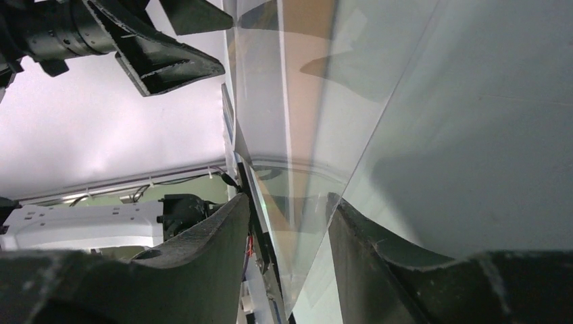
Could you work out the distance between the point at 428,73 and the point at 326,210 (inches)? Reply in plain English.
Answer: distance from the point at 428,73 to the point at 326,210 is roughly 4.7 inches
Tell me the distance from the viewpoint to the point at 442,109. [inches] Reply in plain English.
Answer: Along the camera's viewing axis, the point at 442,109 is 3.6 inches out.
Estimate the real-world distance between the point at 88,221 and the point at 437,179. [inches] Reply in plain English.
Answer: The real-world distance between the point at 88,221 and the point at 437,179 is approximately 18.5 inches.
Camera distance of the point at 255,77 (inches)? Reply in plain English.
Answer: The point at 255,77 appears at a camera distance of 12.5 inches.
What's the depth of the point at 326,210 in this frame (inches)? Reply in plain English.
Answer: The estimated depth of the point at 326,210 from the camera is 7.6 inches.
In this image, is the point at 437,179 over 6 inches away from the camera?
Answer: no
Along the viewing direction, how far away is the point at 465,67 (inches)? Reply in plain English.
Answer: The z-distance from the camera to the point at 465,67 is 3.2 inches.
